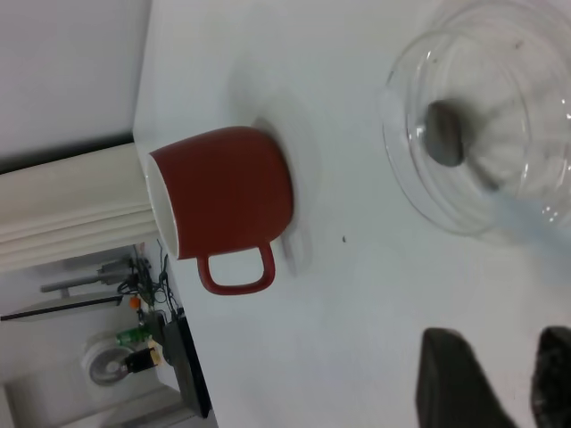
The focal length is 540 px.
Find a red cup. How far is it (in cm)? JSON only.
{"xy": [220, 193], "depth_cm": 36.1}
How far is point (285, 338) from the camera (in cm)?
48.8
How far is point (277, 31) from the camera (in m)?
0.349
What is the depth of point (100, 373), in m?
2.657
